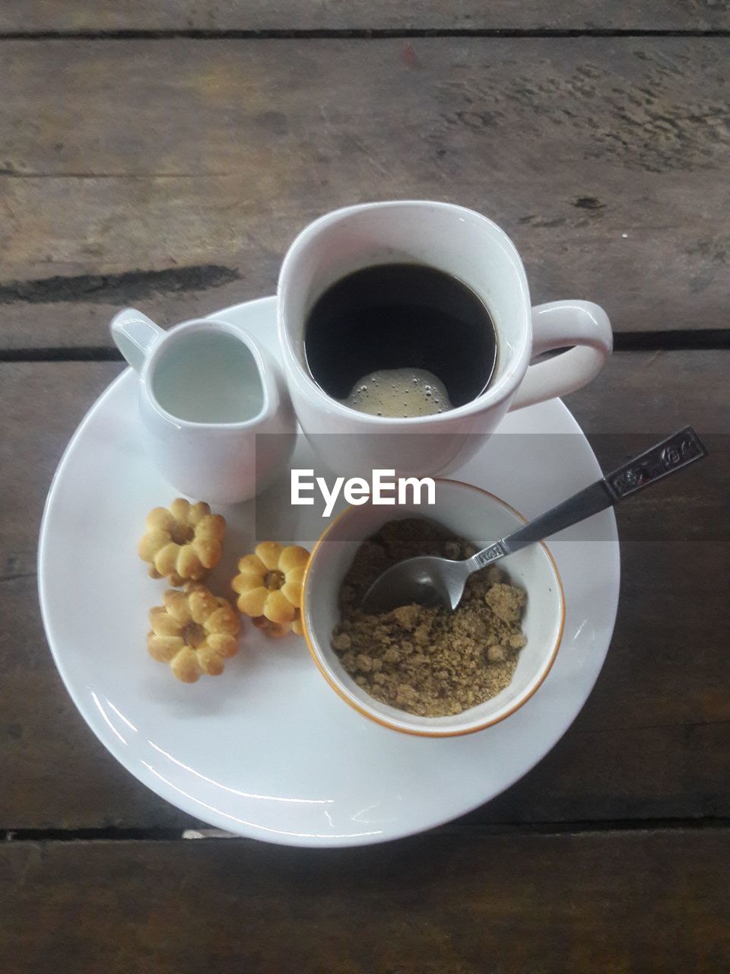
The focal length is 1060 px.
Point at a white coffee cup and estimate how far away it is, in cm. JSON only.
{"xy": [476, 270], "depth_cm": 39.3}
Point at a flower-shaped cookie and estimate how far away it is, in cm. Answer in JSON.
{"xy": [193, 632], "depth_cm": 41.6}
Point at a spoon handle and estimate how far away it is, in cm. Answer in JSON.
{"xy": [602, 493], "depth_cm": 36.7}
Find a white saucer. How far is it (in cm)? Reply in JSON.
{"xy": [275, 688], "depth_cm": 41.6}
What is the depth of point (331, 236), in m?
0.38
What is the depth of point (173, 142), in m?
0.52
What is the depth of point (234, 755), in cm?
40.5
